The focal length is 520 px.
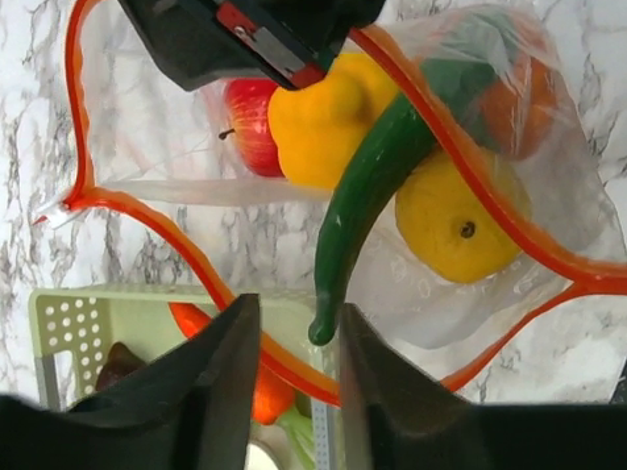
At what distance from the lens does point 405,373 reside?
9.0 centimetres

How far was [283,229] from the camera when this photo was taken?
1.447ft

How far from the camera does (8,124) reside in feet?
1.918

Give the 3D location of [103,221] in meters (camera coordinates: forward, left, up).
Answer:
(0.533, 0.217, 0.013)

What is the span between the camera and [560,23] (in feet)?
1.097

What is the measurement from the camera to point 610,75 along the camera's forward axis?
0.325 meters

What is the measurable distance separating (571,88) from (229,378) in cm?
32.5

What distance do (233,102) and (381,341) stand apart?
0.829ft

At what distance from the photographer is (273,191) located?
442 mm

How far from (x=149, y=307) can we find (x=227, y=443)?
446 mm

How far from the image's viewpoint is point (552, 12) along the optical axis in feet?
1.102

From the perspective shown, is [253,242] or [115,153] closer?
[253,242]

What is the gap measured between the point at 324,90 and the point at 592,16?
20.1cm

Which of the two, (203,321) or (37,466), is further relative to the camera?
(203,321)

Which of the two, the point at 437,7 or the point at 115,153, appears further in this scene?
the point at 115,153

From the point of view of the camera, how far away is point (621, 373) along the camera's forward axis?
0.340m

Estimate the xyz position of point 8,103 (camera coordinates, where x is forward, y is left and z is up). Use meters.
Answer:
(0.581, 0.343, 0.148)
